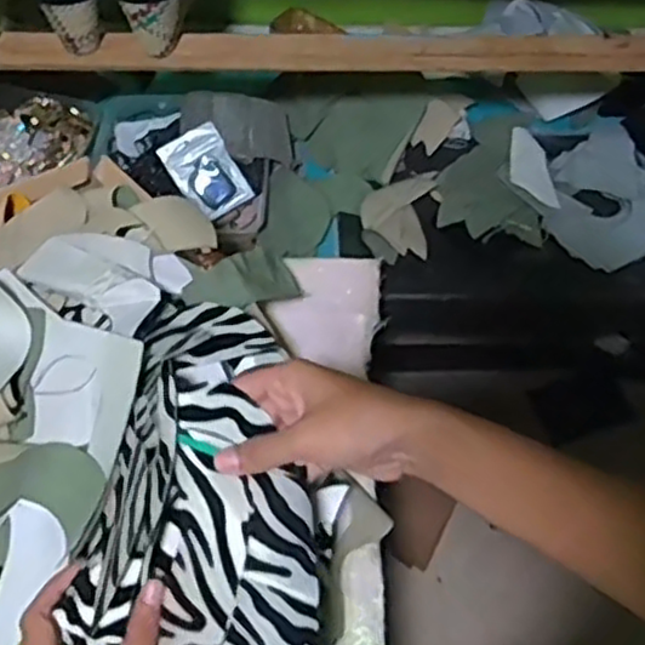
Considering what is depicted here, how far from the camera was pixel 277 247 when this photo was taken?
90.4 cm

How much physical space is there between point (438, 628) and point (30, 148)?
37.81 inches

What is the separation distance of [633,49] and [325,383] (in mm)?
531

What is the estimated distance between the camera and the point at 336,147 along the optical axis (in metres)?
1.007

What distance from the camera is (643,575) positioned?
1.464 feet

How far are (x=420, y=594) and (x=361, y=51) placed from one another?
931 millimetres

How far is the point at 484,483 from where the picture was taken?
46.1 cm

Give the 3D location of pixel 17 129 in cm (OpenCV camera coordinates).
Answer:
(-35.3, -22.5, 90.9)

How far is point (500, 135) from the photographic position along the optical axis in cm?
103.1

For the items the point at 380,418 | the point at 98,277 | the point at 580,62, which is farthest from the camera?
the point at 580,62

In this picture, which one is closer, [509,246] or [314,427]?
[314,427]

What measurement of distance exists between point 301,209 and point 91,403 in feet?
1.485

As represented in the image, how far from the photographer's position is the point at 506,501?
460 mm

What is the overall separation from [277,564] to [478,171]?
64.5 centimetres

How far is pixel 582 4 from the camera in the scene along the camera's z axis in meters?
1.137

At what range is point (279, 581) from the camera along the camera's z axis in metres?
0.472

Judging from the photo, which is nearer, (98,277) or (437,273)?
(98,277)

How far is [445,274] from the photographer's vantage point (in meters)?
0.944

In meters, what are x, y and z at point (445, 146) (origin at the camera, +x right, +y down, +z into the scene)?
(0.154, -0.224, 1.008)

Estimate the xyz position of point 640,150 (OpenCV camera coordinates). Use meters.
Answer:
(0.405, -0.223, 1.038)

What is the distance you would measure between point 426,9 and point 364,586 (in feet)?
2.567

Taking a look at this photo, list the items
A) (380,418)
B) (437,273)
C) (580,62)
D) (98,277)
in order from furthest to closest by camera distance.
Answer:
1. (437,273)
2. (580,62)
3. (98,277)
4. (380,418)
